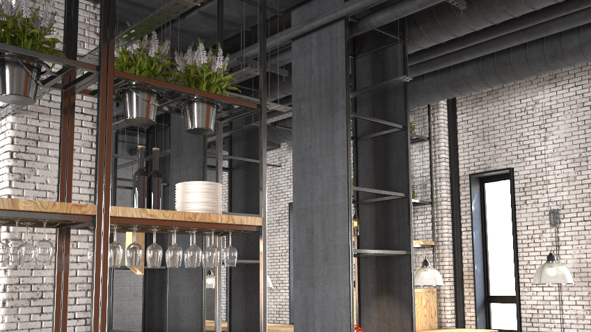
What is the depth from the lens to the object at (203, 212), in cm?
450.4
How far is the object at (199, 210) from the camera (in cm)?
450.8
